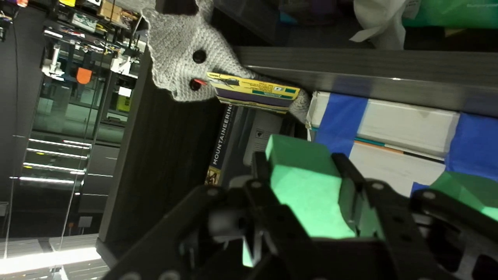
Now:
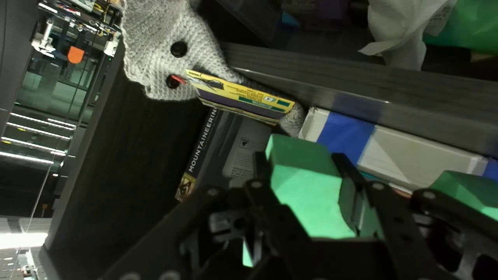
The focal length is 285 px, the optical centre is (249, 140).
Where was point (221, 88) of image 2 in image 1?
[237, 84]
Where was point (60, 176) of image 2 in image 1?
[82, 195]
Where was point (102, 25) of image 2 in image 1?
[106, 43]
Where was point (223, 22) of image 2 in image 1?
[227, 28]
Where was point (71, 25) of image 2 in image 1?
[77, 47]
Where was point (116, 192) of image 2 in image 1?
[153, 188]
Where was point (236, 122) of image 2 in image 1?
[250, 115]
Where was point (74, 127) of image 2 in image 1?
[89, 146]
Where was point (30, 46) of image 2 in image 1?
[41, 72]
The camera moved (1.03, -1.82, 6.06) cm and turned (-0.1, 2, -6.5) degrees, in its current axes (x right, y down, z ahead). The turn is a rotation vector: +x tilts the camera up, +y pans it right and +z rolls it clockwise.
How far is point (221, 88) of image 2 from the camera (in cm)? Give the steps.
In image 1: (237, 84)
Lens distortion: small
Corrected for the turn = (237, 84) rotated by (0.1, -2, 6.5) degrees = (233, 82)
Disparity in x = 233 - 221 = 12 px
Pixels from centre = 233 - 249 = -16 px
Depth = (focal length * move right - pixels from centre * move ahead) / disparity = (285 * 1.03 - (-16) * 6.06) / 12 = (293.55 - (-96.96)) / 12 = 390.51 / 12 = 32.5 cm
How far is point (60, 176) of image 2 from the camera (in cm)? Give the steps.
In image 1: (82, 195)
Lens distortion: small
Corrected for the turn = (82, 195) rotated by (0.1, -2, 6.5) degrees = (63, 175)
Disparity in x = 63 - 60 = 3 px, too small to triangulate
Depth: about 467.0 cm
